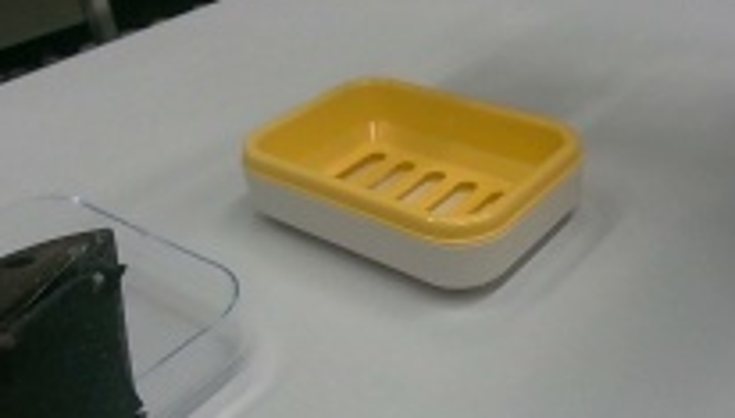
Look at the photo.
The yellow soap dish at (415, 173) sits 357 mm from the camera.
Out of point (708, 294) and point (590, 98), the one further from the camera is point (590, 98).
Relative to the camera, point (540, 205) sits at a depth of 292 mm.
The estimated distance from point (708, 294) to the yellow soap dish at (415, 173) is 140 mm.
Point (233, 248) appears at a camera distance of 338 mm.
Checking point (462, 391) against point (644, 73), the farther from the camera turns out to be point (644, 73).
